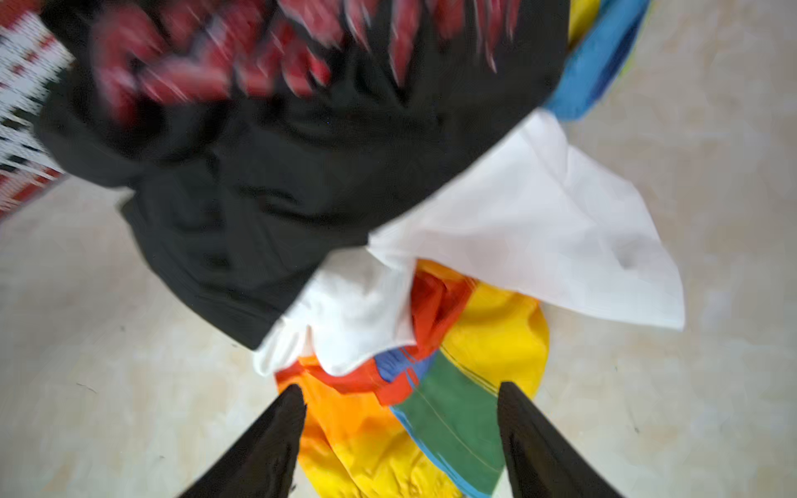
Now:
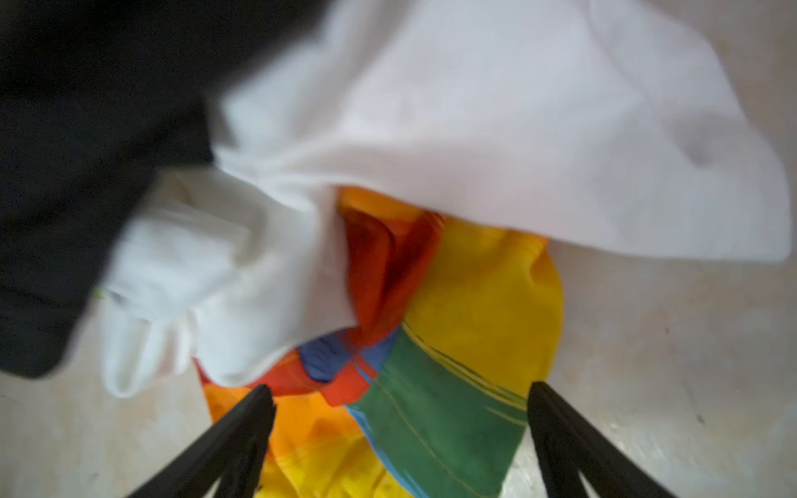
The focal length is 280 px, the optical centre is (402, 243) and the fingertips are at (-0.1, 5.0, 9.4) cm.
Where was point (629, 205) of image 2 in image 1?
[588, 285]
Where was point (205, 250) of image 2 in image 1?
[351, 288]
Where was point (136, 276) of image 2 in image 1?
[313, 298]
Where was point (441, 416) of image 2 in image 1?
[465, 413]
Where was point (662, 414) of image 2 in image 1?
[611, 426]
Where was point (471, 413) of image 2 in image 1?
[487, 410]
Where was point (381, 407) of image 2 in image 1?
[419, 408]
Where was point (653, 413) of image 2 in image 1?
[606, 424]
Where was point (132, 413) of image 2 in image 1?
[205, 405]
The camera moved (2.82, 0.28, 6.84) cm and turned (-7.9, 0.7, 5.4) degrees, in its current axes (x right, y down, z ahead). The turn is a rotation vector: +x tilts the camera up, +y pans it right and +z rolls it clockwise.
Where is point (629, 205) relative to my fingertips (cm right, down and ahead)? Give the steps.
Same point in image 1: (588, 285)
Lens distortion: small
With the camera's turn undone = (588, 285) rotated by (7.9, -0.7, -5.4) degrees = (583, 229)
Parallax in x = 583 - 629 = -46 px
Pixels from centre = 583 - 402 = 181 px
Depth = (focal length * move right - pixels from centre * move ahead) / parallax = (280 * 2.82 - 181 * 6.84) / (-46) = (789.6 - 1238.04) / (-46) = -448.44 / (-46) = 9.7 cm
Right of the camera = (x - centre x) * depth / focal length = (629 - 402) * 9.7 / 280 = 7.9 cm
Down from the camera = (y - centre y) * depth / focal length = (205 - 243) * 9.7 / 280 = -1.3 cm
Offset = (right, down, depth) - fingertips = (7.9, -1.3, 9.7) - (-0.1, 5.0, 9.4) = (8.0, -6.3, 0.3) cm
Would closing now pinch that exact spot? no
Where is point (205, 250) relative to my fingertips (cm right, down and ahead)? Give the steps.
Same point in image 1: (351, 288)
Lens distortion: small
With the camera's turn undone = (351, 288) rotated by (7.9, -0.7, -5.4) degrees = (351, 254)
Parallax in x = 351 - 205 = 146 px
Pixels from centre = 351 - 402 = -51 px
Depth = (focal length * move right - pixels from centre * move ahead) / parallax = (280 * 2.82 - (-51) * 6.84) / 146 = (789.6 - (-348.84)) / 146 = 1138.44 / 146 = 7.8 cm
Right of the camera = (x - centre x) * depth / focal length = (205 - 402) * 7.8 / 280 = -5.5 cm
Down from the camera = (y - centre y) * depth / focal length = (250 - 243) * 7.8 / 280 = 0.2 cm
Offset = (right, down, depth) - fingertips = (-5.5, 0.2, 7.8) - (-0.1, 5.0, 9.4) = (-5.4, -4.8, -1.6) cm
Would closing now pinch that exact spot? no
